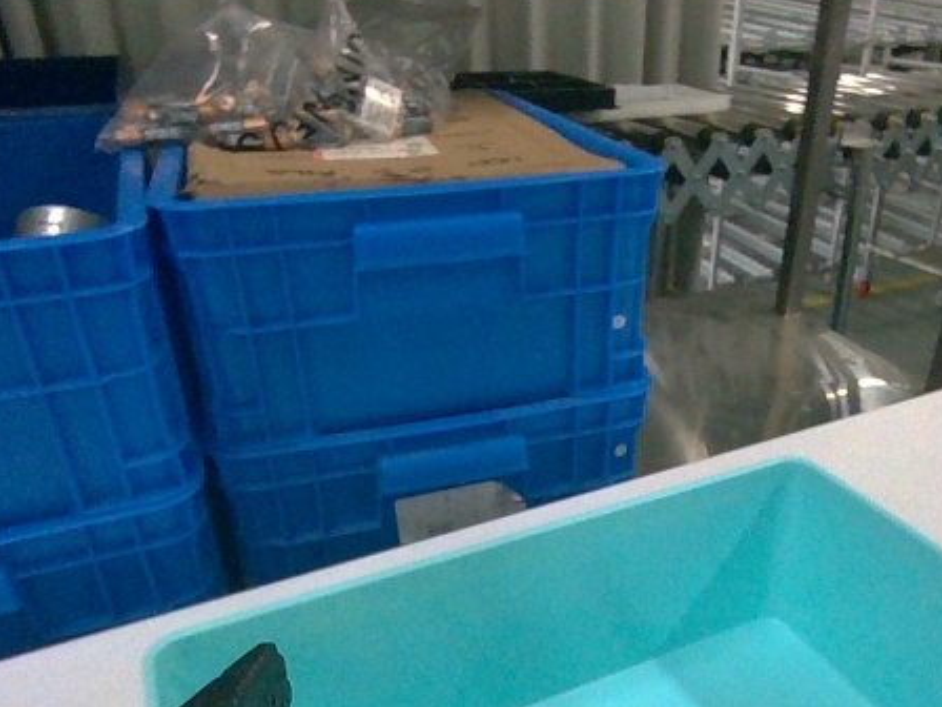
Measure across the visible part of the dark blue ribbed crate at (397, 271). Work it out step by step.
Physical size ≈ 30.3 cm
Edge pixels: (183, 302), (647, 236)
Apparent size = √((647 − 183)² + (302 − 236)²) = 469 px
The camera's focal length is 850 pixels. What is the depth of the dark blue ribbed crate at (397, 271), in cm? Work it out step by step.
Depth = focal length × physical size / apparent size = 850 × 30.3 / 469 = 54.9 cm
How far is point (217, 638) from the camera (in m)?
0.32
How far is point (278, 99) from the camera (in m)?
0.66
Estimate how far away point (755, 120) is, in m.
1.76
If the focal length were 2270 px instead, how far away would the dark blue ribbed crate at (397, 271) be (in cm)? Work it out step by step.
Depth = focal length × physical size / apparent size = 2270 × 30.3 / 469 = 146.7 cm
